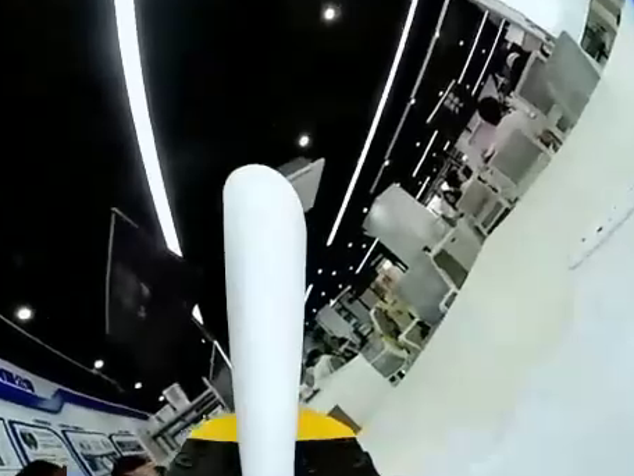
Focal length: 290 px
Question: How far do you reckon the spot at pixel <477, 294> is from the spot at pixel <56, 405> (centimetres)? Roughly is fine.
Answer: Approx. 330 cm

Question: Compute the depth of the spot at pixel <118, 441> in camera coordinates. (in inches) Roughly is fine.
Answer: Approx. 89 in

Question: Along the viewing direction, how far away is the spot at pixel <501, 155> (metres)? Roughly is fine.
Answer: Approx. 1.75 m

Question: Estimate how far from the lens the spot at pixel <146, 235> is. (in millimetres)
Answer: Approx. 673 mm

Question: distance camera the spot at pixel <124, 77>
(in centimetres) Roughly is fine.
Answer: Approx. 121 cm

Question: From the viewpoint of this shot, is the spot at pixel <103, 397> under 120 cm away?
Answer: No

